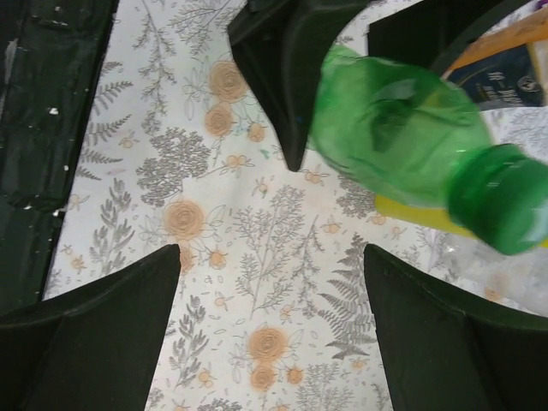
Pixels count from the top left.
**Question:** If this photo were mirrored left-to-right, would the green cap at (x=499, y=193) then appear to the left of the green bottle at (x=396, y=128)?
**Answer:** yes

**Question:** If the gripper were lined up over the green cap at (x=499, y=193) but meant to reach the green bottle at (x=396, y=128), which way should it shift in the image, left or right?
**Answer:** left

